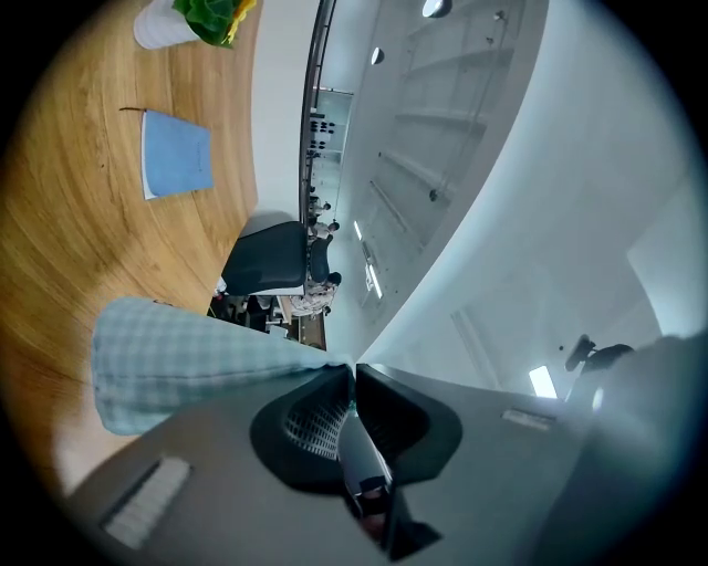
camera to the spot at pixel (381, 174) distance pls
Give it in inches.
193.4 in.

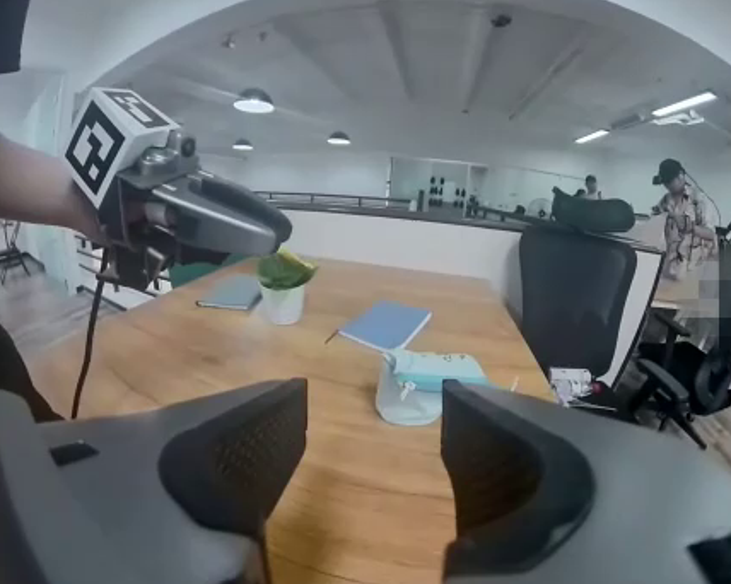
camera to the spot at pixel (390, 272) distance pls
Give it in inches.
39.2 in.

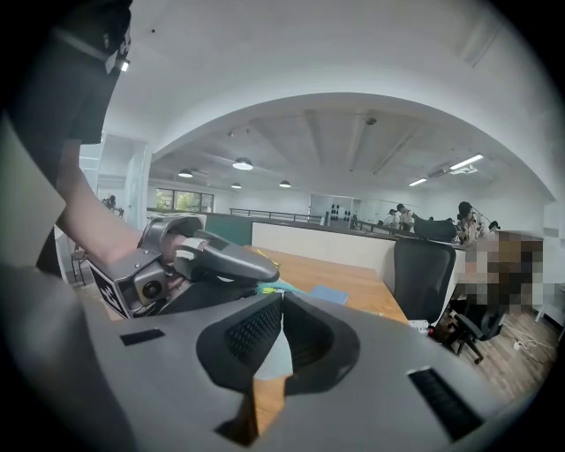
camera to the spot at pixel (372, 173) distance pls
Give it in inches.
189.4 in.

